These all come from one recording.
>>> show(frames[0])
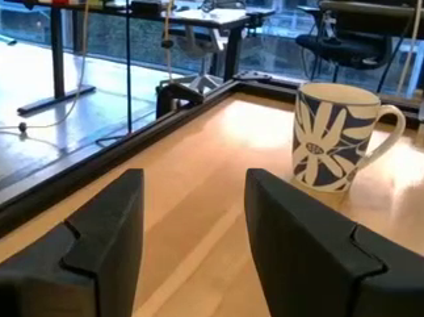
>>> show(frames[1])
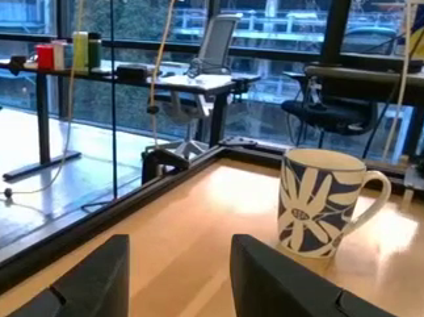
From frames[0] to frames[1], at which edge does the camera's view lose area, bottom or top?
Bottom.
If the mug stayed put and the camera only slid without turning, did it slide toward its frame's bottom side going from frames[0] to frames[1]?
No.
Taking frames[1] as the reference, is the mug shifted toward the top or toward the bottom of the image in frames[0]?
Toward the top.
